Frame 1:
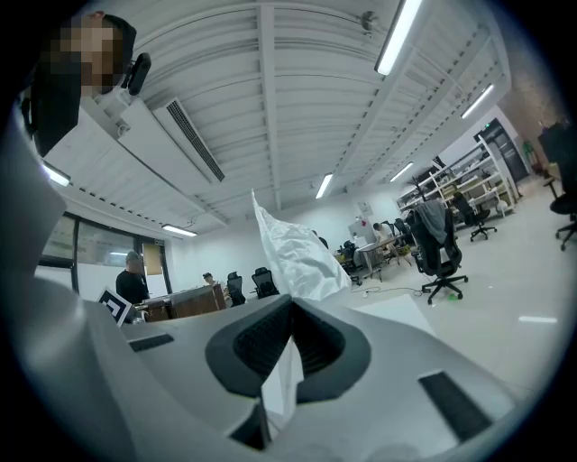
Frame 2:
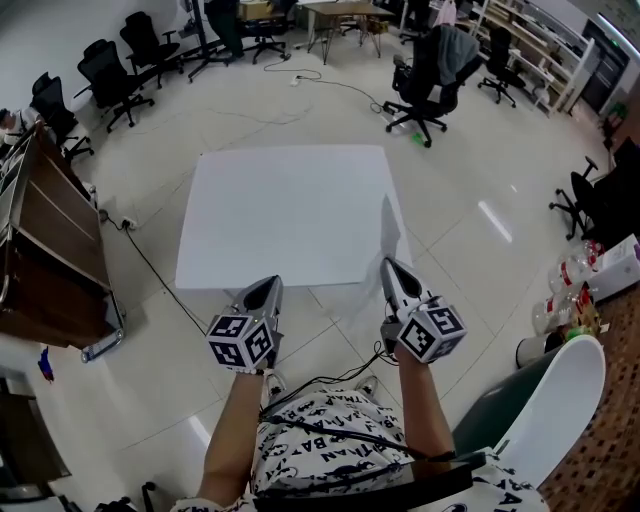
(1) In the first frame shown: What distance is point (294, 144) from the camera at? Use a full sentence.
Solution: The range from the camera to point (294, 144) is 2.11 metres.
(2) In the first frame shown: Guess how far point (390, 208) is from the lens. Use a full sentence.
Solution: In camera coordinates, point (390, 208) has a depth of 4.25 metres.
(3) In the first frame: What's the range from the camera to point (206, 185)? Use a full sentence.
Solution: Point (206, 185) has a depth from the camera of 1.93 metres.
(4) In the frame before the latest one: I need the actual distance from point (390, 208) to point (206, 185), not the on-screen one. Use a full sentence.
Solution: Between point (390, 208) and point (206, 185), the distance is 5.50 metres.
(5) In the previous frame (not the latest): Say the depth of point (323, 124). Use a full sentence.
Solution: Point (323, 124) is at a depth of 1.81 metres.
